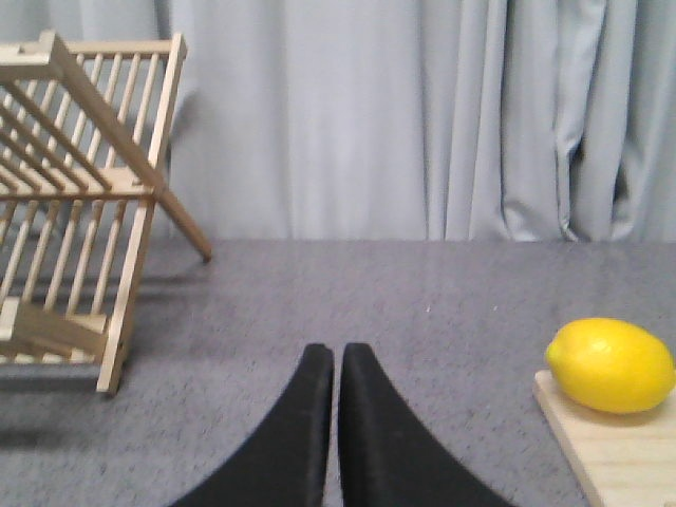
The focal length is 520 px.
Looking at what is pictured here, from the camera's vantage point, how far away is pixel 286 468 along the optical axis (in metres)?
0.069

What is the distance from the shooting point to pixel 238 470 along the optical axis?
0.068 metres

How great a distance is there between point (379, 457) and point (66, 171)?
18.47 inches

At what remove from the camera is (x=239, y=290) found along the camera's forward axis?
0.616 metres

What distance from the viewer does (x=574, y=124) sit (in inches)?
26.06

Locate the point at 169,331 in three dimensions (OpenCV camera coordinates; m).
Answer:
(-0.173, 0.101, 0.535)

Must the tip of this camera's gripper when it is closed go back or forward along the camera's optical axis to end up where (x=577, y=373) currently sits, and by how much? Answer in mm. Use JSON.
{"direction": "forward", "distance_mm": 244}

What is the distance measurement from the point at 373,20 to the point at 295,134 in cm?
18.4

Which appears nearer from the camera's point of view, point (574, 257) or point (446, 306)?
point (446, 306)

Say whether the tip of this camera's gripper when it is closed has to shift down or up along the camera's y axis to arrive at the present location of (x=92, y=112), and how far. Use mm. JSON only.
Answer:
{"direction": "up", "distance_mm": 121}

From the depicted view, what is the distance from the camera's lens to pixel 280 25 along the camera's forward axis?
0.688m

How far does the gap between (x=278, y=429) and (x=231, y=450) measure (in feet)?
1.093

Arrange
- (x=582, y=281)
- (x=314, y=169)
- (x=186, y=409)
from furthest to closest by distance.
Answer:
(x=314, y=169) → (x=582, y=281) → (x=186, y=409)

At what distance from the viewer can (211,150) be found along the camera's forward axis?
2.360 feet

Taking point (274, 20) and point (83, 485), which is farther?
point (274, 20)

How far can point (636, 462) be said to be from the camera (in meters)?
0.338

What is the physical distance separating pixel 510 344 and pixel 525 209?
0.289 m

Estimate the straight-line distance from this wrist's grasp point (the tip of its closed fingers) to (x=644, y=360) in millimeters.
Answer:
318

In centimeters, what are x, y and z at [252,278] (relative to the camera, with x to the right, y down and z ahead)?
(-10.7, 5.7, 64.8)

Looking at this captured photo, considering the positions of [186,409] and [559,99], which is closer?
[186,409]

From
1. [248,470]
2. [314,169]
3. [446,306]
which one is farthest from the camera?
[314,169]

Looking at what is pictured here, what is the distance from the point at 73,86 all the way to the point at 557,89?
1.795 ft

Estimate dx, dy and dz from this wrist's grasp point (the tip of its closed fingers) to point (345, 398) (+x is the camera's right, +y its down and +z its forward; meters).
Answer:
(0.002, -0.002, -0.019)

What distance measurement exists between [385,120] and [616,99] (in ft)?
0.940

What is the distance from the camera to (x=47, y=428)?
15.95 inches

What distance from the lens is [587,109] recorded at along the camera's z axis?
671 mm

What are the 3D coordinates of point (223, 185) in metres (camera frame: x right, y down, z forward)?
(-0.164, -0.067, 0.740)
